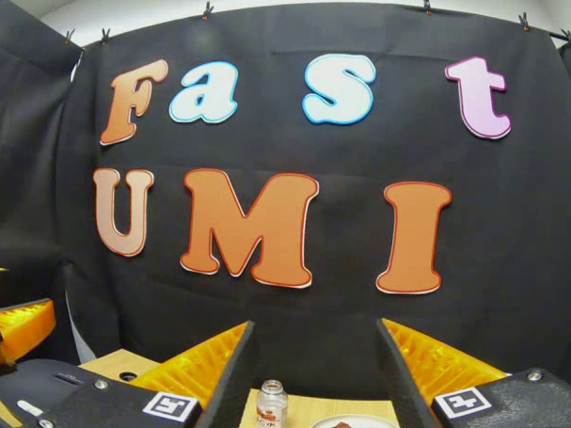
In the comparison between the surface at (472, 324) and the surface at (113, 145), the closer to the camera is the surface at (472, 324).
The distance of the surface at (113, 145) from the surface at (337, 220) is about 76.7 cm.
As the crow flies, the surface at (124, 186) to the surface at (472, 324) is 108.2 cm.
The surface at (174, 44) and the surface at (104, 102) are 32.8 cm apart.
